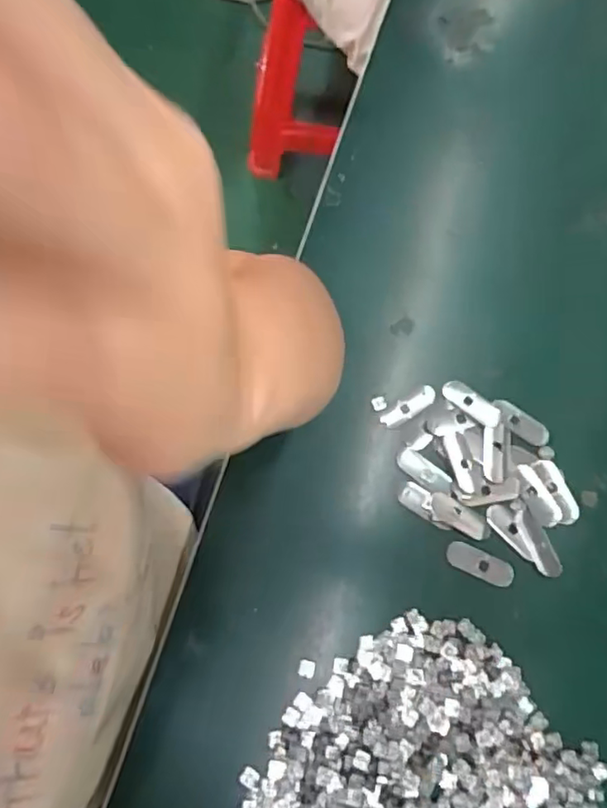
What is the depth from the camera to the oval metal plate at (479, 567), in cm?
43.3
